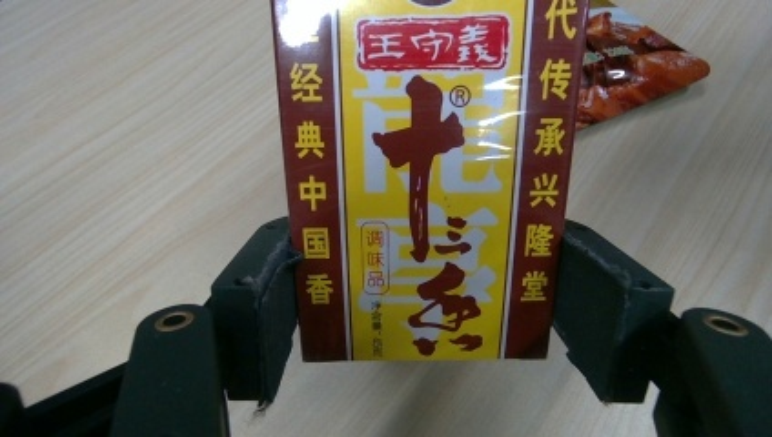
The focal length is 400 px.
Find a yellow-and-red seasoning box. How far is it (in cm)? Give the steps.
Pixel: (430, 86)
Edges: (286, 180), (567, 180)
Size in the image = 567 − 286 = 281 px
Physical size ≈ 5.7 cm
Depth = focal length × physical size ÷ size in the image = 400 × 5.7 ÷ 281 = 8.1 cm
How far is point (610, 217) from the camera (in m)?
0.166
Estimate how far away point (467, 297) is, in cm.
8.7
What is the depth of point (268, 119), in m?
0.220
